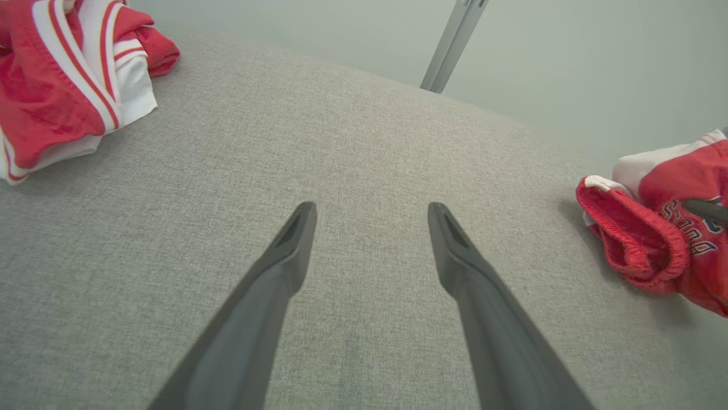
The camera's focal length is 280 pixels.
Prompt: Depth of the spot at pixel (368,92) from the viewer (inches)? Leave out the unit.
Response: 13.3

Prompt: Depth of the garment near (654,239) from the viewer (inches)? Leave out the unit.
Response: 8.7

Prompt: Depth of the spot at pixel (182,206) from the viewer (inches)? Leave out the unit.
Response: 6.9

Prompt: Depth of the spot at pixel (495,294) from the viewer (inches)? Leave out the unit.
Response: 2.8

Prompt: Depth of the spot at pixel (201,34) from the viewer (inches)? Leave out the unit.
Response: 12.7

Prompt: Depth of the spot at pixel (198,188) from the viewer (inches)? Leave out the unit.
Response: 7.3

